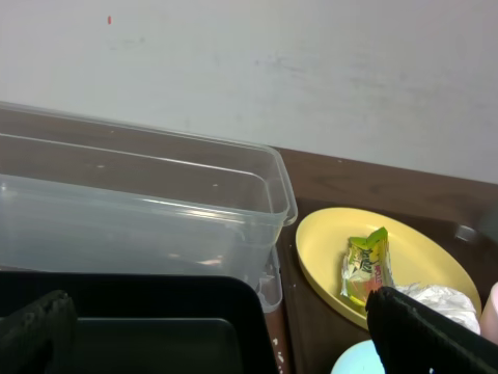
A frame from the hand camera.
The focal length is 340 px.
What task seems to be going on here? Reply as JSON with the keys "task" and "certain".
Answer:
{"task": "possibly clearing or sorting items on a table", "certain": false}
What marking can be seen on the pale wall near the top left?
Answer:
A small red mark
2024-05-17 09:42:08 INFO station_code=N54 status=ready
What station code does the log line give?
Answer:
The station code is N54.
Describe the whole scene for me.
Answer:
A clear plastic container and a black tray sit on the left of a dark table against a pale wall. On the right is a round yellow plate holding a small packet and some crumpled white material, with part of a light blue item in front of it. Dark gripper fingers reach in from the lower corners.
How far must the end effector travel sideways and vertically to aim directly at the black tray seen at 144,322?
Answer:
Left 5.9 centimetres and down 14.3 centimetres
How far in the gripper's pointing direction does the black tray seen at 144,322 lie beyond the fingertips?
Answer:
Approx. 12.3 centimetres
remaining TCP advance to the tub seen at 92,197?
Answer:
Approx. 14.2 centimetres
